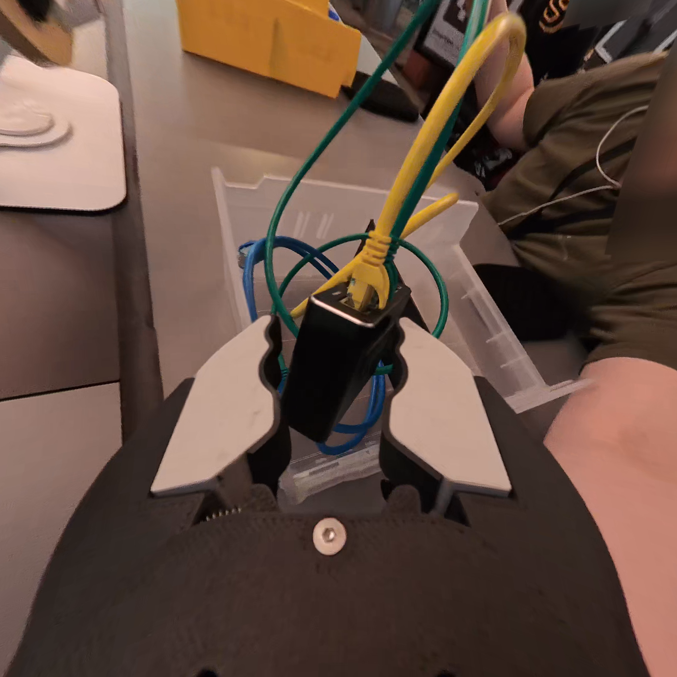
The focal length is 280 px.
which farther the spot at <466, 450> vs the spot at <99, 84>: The spot at <99, 84>
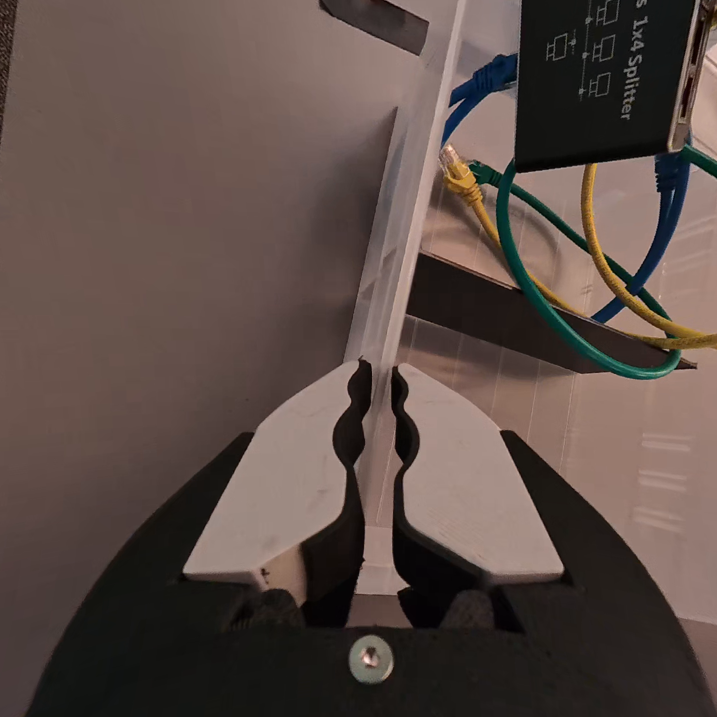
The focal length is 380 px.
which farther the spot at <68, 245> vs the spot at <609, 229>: The spot at <609, 229>
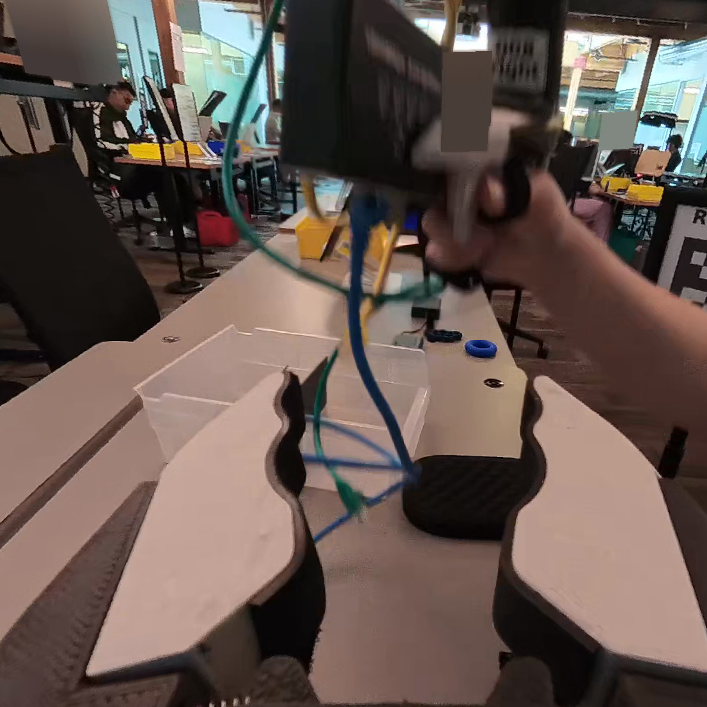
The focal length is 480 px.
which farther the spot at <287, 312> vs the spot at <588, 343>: The spot at <287, 312>
